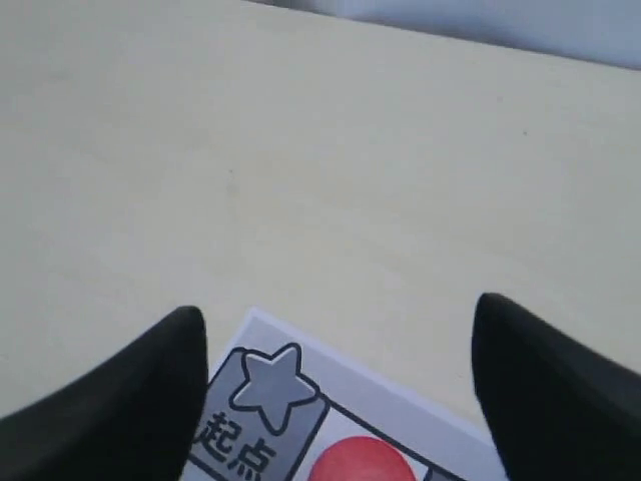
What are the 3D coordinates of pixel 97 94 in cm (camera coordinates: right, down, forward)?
(-15.3, -8.7, 34.3)

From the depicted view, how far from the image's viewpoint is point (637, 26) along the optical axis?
0.268 meters

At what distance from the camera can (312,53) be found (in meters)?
0.338

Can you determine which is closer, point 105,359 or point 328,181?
point 105,359

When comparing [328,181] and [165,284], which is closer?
[165,284]

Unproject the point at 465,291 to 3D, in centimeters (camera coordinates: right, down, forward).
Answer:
(6.8, 3.3, 23.1)

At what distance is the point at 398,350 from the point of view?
0.220 metres

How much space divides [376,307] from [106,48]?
0.286 m

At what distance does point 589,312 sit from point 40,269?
27.4cm

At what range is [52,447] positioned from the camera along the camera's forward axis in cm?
6.1

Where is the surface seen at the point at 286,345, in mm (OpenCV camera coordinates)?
(-15, 57, 228)

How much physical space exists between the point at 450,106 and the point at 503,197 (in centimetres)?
7.1

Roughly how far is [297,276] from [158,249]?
0.260 feet

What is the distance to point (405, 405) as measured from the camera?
0.207 meters

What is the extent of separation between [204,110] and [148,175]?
0.058 m

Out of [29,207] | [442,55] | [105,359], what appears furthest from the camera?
[442,55]

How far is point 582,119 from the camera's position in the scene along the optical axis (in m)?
0.276

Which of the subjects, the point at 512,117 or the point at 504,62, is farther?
the point at 504,62

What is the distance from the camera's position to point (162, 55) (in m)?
0.358

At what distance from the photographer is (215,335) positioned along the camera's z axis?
0.235 m

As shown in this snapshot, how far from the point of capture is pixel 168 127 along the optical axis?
1.038ft

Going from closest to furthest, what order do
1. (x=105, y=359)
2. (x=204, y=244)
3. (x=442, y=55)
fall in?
(x=105, y=359) < (x=204, y=244) < (x=442, y=55)
